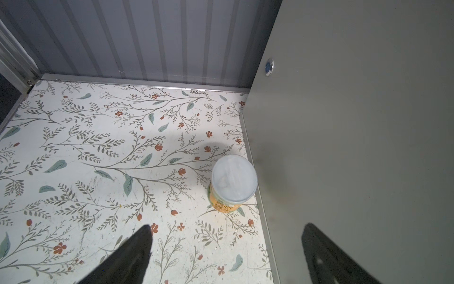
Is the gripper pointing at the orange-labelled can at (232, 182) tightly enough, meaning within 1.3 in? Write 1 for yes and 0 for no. 0
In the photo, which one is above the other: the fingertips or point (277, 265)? the fingertips
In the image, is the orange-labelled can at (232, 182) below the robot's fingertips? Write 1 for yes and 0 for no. 0
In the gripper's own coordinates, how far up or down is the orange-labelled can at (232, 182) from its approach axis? down 3.0 in
